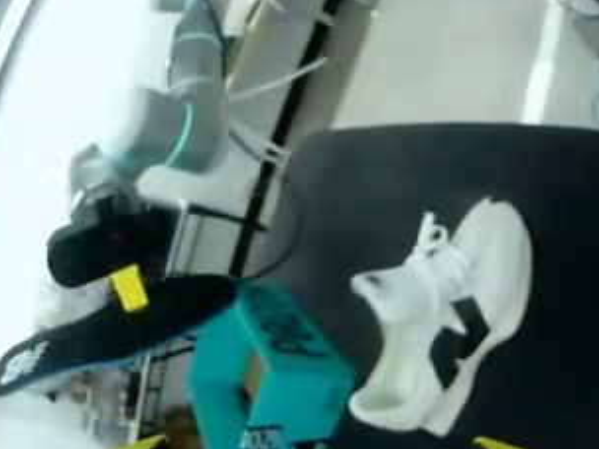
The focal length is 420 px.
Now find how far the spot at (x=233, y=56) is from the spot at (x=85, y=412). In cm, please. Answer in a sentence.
Taking depth into account, the spot at (x=85, y=412) and the spot at (x=233, y=56) are 318.8 cm apart.
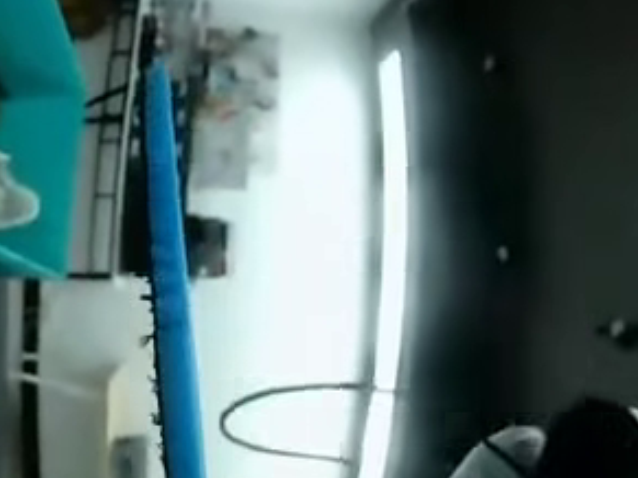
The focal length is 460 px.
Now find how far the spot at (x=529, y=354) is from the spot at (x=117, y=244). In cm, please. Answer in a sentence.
Taking depth into account, the spot at (x=117, y=244) and the spot at (x=529, y=354) are 264.9 cm apart.
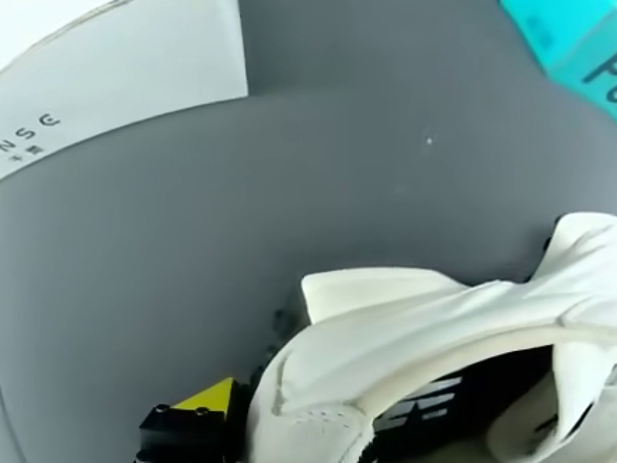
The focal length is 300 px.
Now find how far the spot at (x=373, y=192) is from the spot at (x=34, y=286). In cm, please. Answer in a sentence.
Taking depth into account, the spot at (x=34, y=286) and the spot at (x=373, y=192) are 25.7 cm apart.
